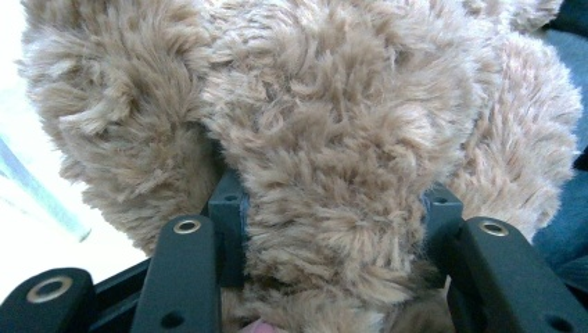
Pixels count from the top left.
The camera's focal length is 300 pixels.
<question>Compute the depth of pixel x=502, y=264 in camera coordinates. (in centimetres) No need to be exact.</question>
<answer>about 6 centimetres</answer>
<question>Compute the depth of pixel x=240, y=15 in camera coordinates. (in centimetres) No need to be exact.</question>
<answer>about 8 centimetres</answer>
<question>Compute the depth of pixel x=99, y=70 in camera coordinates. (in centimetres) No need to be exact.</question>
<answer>about 8 centimetres</answer>
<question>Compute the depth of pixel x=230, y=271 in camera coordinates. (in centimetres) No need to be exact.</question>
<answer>about 8 centimetres</answer>
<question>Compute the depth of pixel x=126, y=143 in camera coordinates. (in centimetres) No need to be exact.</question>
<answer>about 8 centimetres</answer>
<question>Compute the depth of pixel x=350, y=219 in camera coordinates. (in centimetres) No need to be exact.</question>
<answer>about 8 centimetres</answer>
